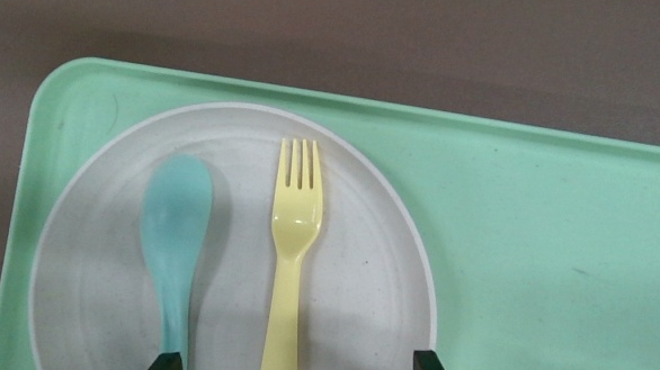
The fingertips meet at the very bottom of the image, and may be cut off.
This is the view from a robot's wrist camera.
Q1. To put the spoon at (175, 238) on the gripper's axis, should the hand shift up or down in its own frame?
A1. up

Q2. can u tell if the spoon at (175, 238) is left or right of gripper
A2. left

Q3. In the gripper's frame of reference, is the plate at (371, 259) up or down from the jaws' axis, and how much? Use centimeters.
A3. 2.7 up

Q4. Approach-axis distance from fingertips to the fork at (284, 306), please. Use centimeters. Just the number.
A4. 5.3

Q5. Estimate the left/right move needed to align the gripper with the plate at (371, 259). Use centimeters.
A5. 3.3 to the right

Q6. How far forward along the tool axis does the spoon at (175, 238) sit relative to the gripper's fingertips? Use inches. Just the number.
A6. 2.1

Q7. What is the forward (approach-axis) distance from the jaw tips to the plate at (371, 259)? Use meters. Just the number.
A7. 0.055

